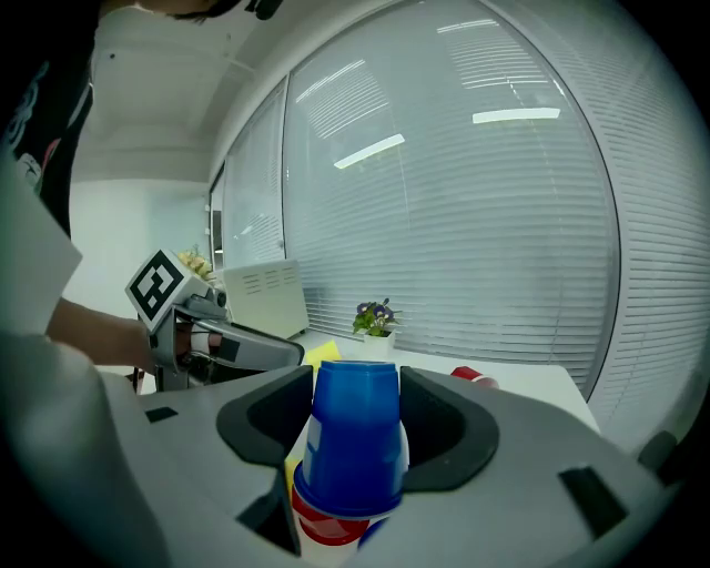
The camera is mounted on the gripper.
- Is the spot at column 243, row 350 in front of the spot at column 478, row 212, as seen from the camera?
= yes
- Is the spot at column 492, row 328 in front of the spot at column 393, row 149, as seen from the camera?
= yes
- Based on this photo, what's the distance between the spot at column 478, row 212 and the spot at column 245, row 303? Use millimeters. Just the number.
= 614
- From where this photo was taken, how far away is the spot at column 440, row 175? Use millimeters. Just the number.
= 347
